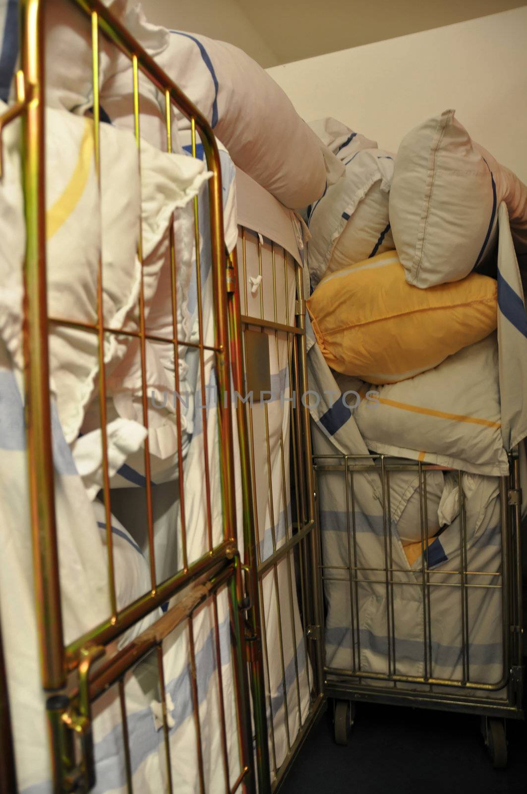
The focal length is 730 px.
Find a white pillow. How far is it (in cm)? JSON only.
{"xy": [248, 117], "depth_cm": 191.4}
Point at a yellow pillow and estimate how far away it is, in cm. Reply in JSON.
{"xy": [396, 319], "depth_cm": 241.3}
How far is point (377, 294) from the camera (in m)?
2.434
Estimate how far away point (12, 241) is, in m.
1.237
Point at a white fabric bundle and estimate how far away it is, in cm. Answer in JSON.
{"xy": [442, 414], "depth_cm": 246.7}
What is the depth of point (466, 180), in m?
2.259
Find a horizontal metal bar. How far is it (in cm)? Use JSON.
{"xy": [424, 700], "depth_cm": 253.7}
